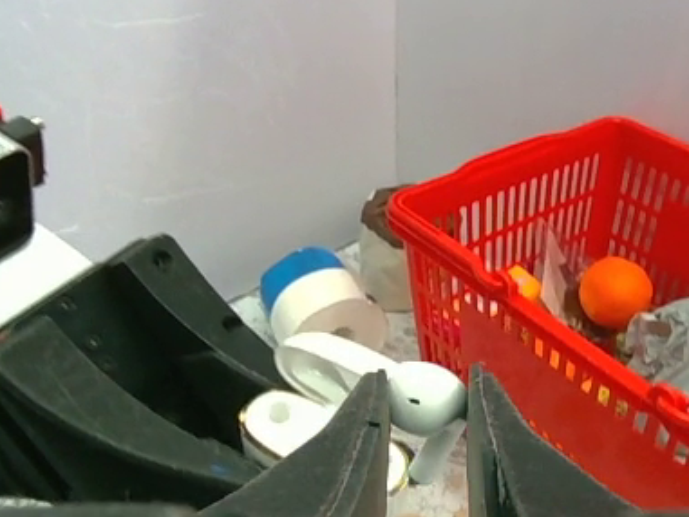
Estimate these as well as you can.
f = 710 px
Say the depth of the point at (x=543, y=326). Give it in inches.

18.9 in

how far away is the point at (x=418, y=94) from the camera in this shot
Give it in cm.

95.8 cm

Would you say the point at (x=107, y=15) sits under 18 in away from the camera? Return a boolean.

false

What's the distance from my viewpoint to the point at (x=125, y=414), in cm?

21.3 cm

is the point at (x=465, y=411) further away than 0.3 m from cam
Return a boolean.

false

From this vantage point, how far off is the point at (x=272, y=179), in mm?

914 mm

